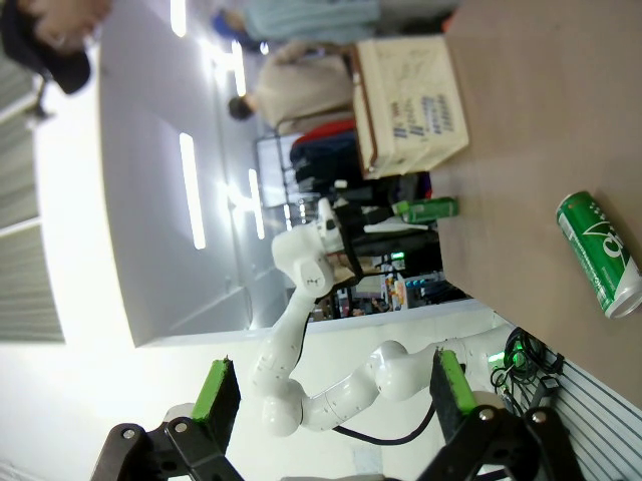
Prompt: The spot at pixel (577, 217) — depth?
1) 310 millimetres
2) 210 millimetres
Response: 1

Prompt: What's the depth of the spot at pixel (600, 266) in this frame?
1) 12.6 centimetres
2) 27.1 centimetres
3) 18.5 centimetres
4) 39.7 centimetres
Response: 2

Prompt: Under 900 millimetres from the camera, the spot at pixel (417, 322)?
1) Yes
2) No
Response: 2

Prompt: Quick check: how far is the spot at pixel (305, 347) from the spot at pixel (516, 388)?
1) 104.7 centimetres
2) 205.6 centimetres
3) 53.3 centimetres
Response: 1

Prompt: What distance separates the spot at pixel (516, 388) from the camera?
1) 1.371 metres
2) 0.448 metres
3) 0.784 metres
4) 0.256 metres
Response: 3

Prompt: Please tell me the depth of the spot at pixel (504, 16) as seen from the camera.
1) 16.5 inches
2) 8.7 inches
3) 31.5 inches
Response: 1

